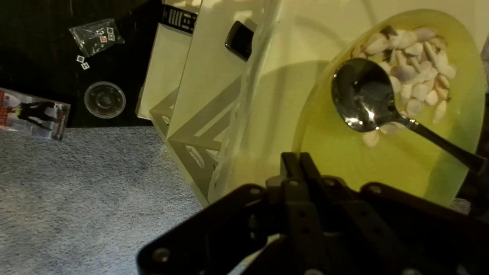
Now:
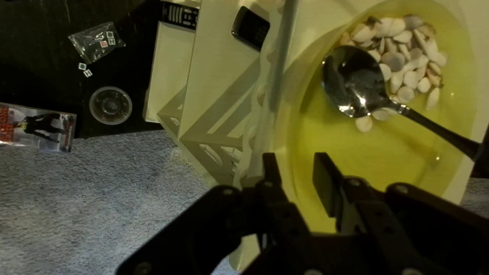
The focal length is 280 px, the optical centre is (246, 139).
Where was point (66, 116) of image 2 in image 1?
[60, 105]
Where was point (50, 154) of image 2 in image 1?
[40, 140]
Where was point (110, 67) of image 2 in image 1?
[108, 62]
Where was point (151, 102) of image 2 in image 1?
[145, 99]
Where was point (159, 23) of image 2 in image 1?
[159, 24]
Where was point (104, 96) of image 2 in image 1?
[99, 90]
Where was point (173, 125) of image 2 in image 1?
[163, 124]
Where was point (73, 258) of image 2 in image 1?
[54, 244]
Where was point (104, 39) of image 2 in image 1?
[104, 34]
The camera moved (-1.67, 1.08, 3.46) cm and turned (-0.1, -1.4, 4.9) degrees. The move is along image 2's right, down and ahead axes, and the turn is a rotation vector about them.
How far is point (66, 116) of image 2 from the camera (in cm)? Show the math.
Same point in image 1: (60, 105)
Lens distortion: small
Corrected for the turn = (60, 105) rotated by (0.1, 1.4, -4.9) degrees = (67, 121)
Shift in y = 121 - 116 = 5 px, too small to triangulate
Depth ≈ 75.4 cm
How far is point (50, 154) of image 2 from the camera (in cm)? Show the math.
Same point in image 1: (40, 140)
Lens distortion: small
Corrected for the turn = (40, 140) rotated by (0.1, 1.4, -4.9) degrees = (51, 156)
Shift in y = 156 - 154 = 2 px, too small to triangulate
Depth ≈ 114.2 cm
